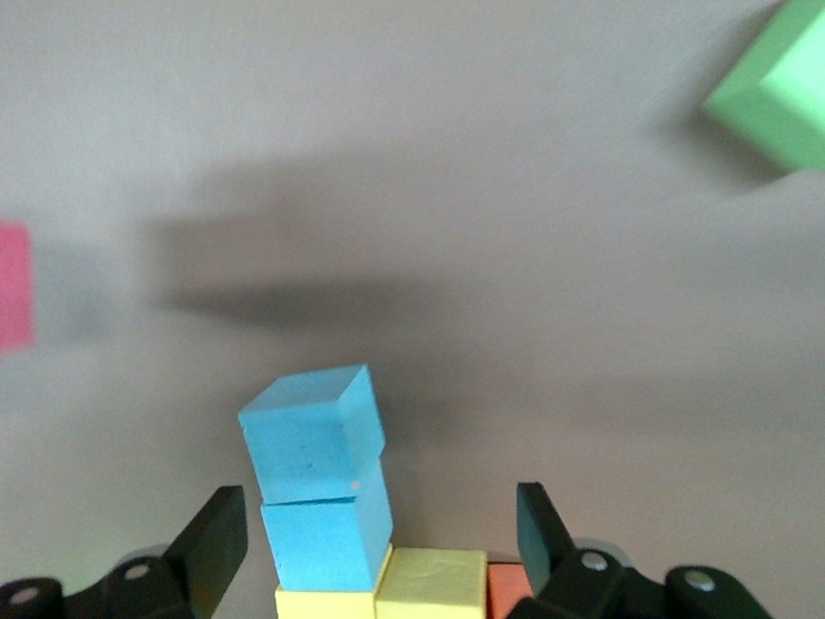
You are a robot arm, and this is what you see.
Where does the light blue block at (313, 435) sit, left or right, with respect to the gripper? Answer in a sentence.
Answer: In the photo, the light blue block at (313, 435) is found to the left of the gripper.
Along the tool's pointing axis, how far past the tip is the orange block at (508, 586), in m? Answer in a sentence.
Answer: The fingertips would draw level with the orange block at (508, 586) after a forward move of 0.143 metres.
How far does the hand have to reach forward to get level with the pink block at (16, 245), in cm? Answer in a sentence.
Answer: Along the gripper's pointing direction, the pink block at (16, 245) lies ahead of the fingertips by 19.7 centimetres.
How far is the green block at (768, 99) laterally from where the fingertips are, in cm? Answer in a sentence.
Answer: Measured sideways from the fingers, the position of the green block at (768, 99) is 16.1 centimetres right.
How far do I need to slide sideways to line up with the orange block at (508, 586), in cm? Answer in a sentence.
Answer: To be in line with the orange block at (508, 586), the fingertips should slide 7.3 centimetres right.
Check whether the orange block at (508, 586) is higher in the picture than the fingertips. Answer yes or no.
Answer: No.
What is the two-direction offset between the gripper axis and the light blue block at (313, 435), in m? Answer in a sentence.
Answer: The alignment correction needed for the light blue block at (313, 435) in the tool frame is 0.044 metres left and 0.022 metres down.
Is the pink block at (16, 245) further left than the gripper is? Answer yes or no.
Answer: Yes
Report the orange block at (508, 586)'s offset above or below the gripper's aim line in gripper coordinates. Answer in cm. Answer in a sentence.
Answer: For the arm to point straight at the orange block at (508, 586), its up/down shift in the end effector's frame is 13.7 centimetres down.
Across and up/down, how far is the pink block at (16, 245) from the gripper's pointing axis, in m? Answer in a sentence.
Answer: In the end effector's frame, pointing the fingers straight at the pink block at (16, 245) calls for a shift of 0.268 metres left and 0.084 metres up.
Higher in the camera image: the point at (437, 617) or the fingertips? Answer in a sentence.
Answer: The fingertips are higher in the camera image.
